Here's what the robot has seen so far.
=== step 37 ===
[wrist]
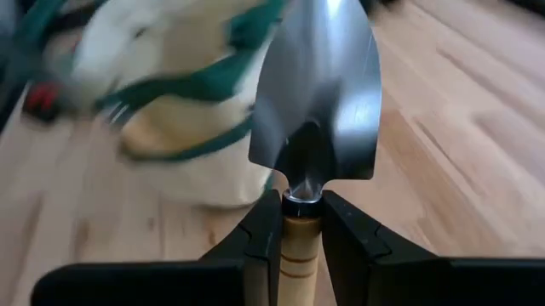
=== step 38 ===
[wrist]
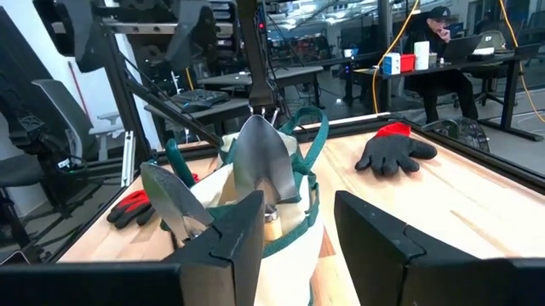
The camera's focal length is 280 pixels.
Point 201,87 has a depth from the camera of 174.1 centimeters.
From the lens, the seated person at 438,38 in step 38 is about 267.2 centimeters away.
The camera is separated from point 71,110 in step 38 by 202.2 centimeters.
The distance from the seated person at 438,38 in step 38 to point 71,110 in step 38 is 325.2 centimeters.
